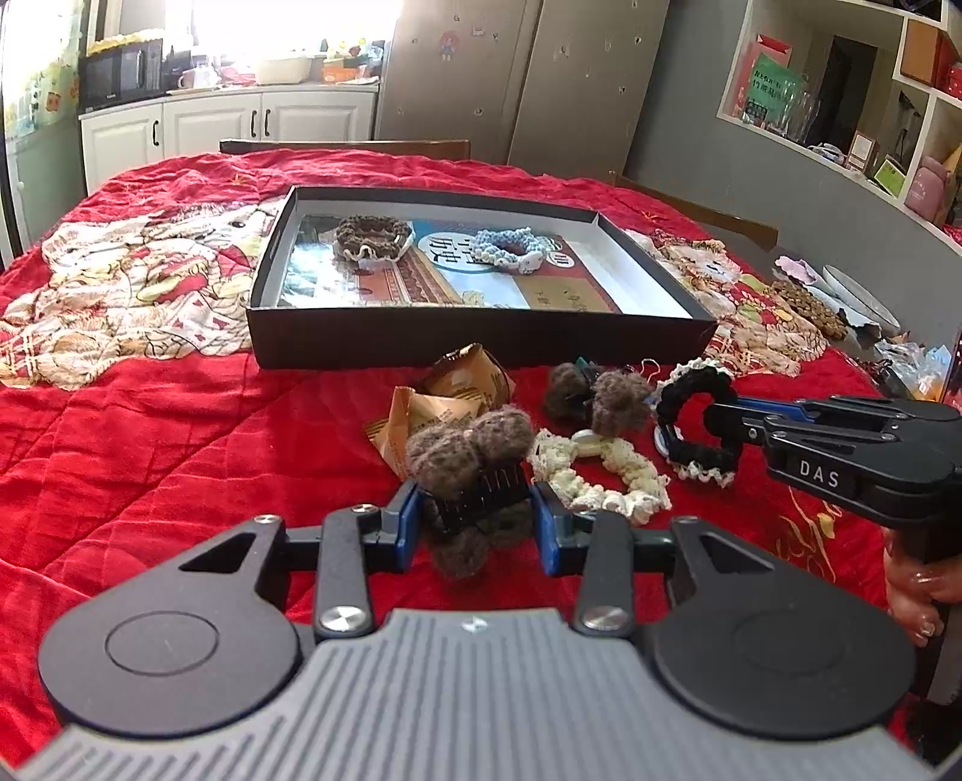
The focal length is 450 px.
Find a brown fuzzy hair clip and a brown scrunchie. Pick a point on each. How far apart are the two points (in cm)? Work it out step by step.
Brown fuzzy hair clip: pixel (582, 394), depth ≈ 23.4 cm
Brown scrunchie: pixel (385, 234), depth ≈ 35.6 cm
Offset in the image plane ≈ 18.6 cm
Depth offset = 35.6 - 23.4 = 12.2 cm
Straight-line distance = sqrt(offset in the image plane^2 + depth offset^2) = sqrt(18.6^2 + 12.2^2) = 22.2 cm
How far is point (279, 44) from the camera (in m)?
1.456
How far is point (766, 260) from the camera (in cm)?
70.5
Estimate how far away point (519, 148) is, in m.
1.385
